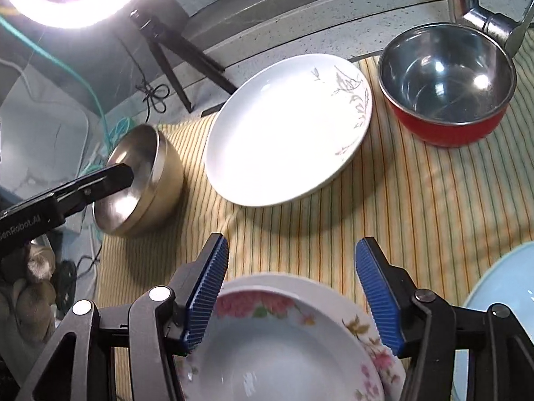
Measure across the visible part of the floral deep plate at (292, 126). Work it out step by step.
Actual size ≈ 17.3 cm
Edge pixels: (222, 196), (353, 65)
Size in pixels = √((353 - 222)² + (196 - 65)²) = 185 px
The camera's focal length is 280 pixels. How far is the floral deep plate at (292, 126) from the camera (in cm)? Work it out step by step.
Depth = focal length × actual size / size in pixels = 280 × 17.3 / 185 = 26.2 cm
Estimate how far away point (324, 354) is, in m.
0.155
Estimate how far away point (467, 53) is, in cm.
17.3
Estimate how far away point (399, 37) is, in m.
0.195
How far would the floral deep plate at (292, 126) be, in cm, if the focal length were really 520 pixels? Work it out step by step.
Depth = focal length × actual size / size in pixels = 520 × 17.3 / 185 = 48.6 cm
